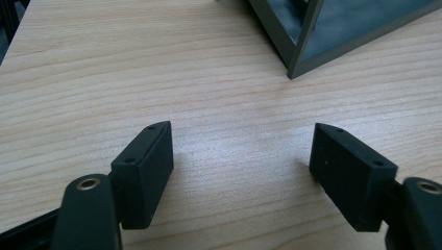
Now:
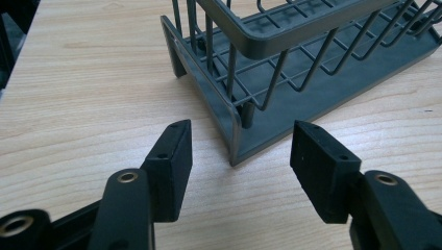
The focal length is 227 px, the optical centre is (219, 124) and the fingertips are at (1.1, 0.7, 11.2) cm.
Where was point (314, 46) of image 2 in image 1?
out of view
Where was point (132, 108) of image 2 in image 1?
[168, 27]
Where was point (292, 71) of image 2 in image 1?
out of view
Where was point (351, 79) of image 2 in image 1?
out of view
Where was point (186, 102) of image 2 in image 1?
[228, 21]
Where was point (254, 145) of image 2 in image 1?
[321, 49]
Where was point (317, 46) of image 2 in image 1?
out of view
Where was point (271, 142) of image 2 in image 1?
[337, 50]
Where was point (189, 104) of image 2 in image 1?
[232, 23]
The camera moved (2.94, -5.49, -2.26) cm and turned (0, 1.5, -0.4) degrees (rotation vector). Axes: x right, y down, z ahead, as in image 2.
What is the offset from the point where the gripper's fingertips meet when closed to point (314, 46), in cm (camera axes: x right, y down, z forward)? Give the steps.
In image 1: out of view, so can't triangulate
Depth by eye ≈ 17.6 cm
Right of the camera = (x − centre x) × depth / focal length = (314 − 219) × 17.6 / 227 = 7.4 cm
Down from the camera = (y − centre y) × depth / focal length = (46 − 124) × 17.6 / 227 = -6.0 cm
Offset = (right, down, depth) − fingertips = (7.4, -6.0, 17.6) − (1.1, 0.7, 11.2) = (6.3, -6.7, 6.4) cm
Would closing now pinch that exact spot? no
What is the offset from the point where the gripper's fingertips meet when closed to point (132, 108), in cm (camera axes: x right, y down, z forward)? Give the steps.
In image 1: (168, 27)
Lens distortion: small
Without the rotation = (168, 27) rotated by (0, -1.5, 0.4) degrees = (162, 26)
Disparity in y = 26 − 108 = -82 px
Pixels from centre = 26 − 124 = -98 px
Depth = (focal length × move down − pixels from centre × move ahead) / disparity = (227 × (-5.49) − (-98) × (-2.26)) / (-82) = (-1246.23 − 221.48) / (-82) = -1467.71 / (-82) = 17.9 cm
Right of the camera = (x − centre x) × depth / focal length = (132 − 219) × 17.9 / 227 = -6.9 cm
Down from the camera = (y − centre y) × depth / focal length = (108 − 124) × 17.9 / 227 = -1.3 cm
Offset = (right, down, depth) − fingertips = (-6.9, -1.3, 17.9) − (1.1, 0.7, 11.2) = (-8.0, -2.0, 6.7) cm
Would closing now pinch that exact spot? no
